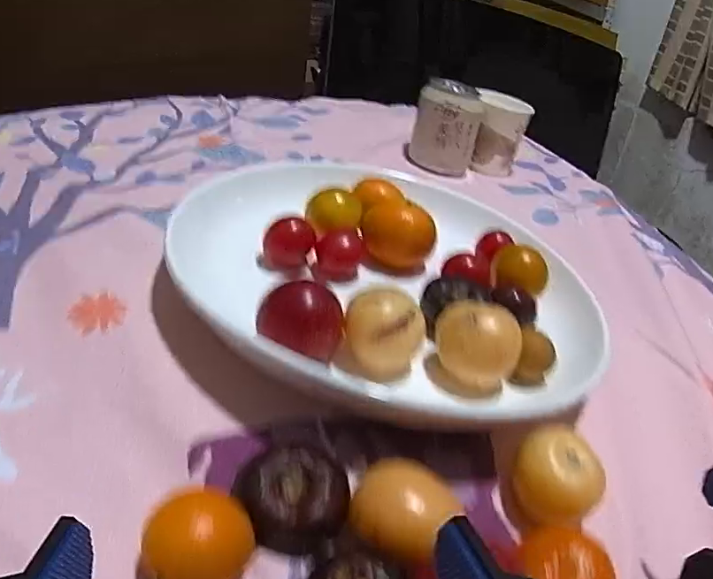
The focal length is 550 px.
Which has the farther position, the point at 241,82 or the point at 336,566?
the point at 241,82

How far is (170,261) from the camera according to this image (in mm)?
247

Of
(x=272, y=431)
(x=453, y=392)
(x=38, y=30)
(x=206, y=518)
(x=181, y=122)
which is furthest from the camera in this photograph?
(x=38, y=30)

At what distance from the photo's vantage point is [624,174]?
171.9cm

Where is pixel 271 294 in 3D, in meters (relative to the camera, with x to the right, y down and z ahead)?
(-0.037, 0.002, 0.233)

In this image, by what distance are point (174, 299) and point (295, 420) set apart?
0.101 m

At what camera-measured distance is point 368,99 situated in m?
1.352

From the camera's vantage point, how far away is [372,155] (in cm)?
55.0

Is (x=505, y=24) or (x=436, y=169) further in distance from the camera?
(x=505, y=24)

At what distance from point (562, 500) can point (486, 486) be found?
1.47 inches

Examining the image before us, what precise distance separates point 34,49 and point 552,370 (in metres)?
1.273

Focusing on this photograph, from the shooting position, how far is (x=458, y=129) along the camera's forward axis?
1.708ft

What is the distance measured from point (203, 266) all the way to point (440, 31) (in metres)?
1.273

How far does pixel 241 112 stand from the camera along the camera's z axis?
1.901 feet

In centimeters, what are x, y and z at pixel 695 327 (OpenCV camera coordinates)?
(29.5, 1.8, 40.5)

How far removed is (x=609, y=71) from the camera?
156.0cm

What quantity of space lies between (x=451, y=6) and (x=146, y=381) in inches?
54.09

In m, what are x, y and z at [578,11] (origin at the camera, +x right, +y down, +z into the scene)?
(0.757, -0.934, 1.522)

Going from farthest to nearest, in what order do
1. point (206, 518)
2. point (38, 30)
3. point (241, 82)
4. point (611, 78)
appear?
point (611, 78)
point (241, 82)
point (38, 30)
point (206, 518)

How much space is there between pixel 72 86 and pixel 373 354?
1.205 m

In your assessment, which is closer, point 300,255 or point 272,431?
point 272,431

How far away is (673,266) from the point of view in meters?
0.491

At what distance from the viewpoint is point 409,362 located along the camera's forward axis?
9.71 inches
